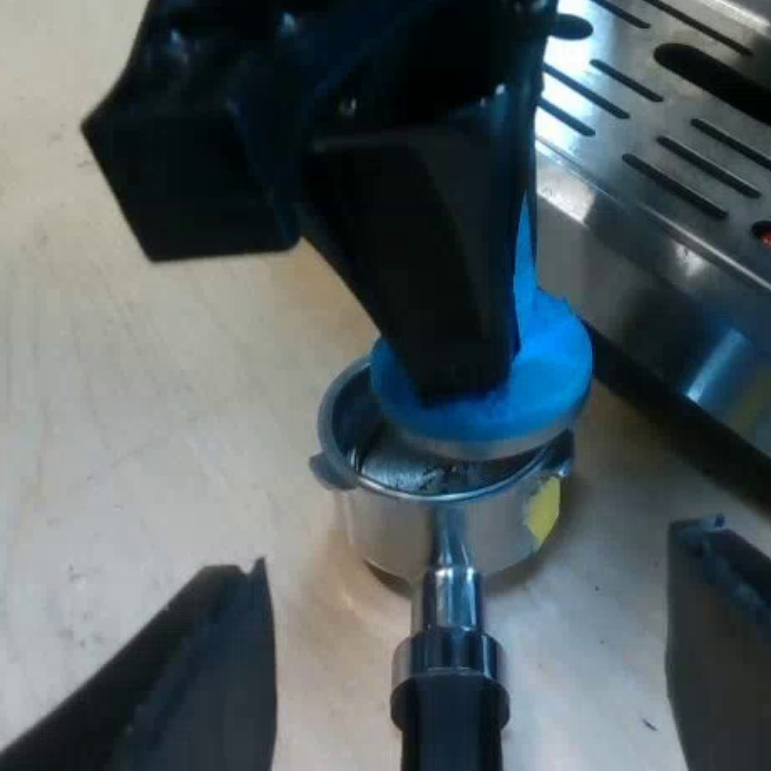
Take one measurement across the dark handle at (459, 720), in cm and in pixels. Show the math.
True size ≈ 2.3 cm
Edge pixels: (395, 720), (505, 720)
Apparent size = 505 − 395 = 110 px
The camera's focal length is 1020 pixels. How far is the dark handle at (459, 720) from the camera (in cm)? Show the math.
Depth = focal length × true size ÷ apparent size = 1020 × 2.3 ÷ 110 = 21.3 cm
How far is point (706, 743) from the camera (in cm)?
11.3
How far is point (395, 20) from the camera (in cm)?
14.7
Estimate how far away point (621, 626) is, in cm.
25.6
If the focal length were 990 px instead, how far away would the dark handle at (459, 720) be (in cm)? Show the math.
Depth = focal length × true size ÷ apparent size = 990 × 2.3 ÷ 110 = 20.7 cm
